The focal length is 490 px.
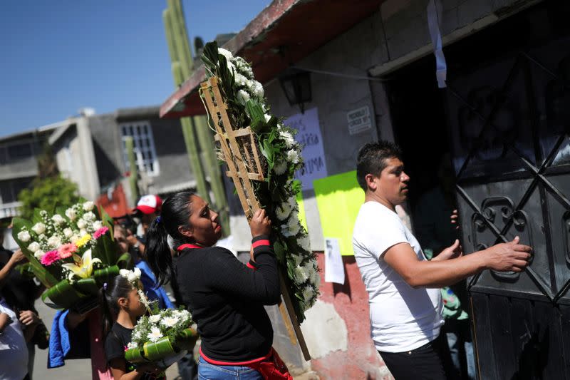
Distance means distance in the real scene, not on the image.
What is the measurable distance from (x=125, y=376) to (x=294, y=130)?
187cm

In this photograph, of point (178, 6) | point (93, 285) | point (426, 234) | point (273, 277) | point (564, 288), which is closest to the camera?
point (273, 277)

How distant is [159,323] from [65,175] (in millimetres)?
28782

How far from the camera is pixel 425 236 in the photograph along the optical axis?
13.5ft

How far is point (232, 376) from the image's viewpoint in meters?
2.42

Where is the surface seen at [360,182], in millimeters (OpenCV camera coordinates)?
(428, -41, 2781)

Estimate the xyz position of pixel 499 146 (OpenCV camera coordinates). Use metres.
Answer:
(1.33, -0.27, 3.04)

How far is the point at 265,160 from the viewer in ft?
7.62

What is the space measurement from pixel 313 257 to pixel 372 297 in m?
0.40

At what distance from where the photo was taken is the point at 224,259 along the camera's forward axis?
2.31 m

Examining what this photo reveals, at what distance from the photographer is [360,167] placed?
8.97ft

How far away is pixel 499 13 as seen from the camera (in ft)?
9.01

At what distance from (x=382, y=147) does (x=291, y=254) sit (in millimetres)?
774

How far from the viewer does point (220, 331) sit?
7.92 feet

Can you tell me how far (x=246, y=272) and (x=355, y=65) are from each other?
2.41m

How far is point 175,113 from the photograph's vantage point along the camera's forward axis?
6348mm

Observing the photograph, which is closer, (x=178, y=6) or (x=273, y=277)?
(x=273, y=277)

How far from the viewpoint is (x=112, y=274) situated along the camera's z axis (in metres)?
3.44

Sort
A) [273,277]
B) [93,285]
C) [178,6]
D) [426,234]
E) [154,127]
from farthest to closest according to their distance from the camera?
1. [154,127]
2. [178,6]
3. [426,234]
4. [93,285]
5. [273,277]

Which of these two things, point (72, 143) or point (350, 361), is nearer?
point (350, 361)

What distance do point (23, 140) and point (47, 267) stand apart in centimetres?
3244

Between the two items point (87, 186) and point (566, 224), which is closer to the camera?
point (566, 224)

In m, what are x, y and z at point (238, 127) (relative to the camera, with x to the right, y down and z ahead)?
(-0.23, -0.30, 2.40)
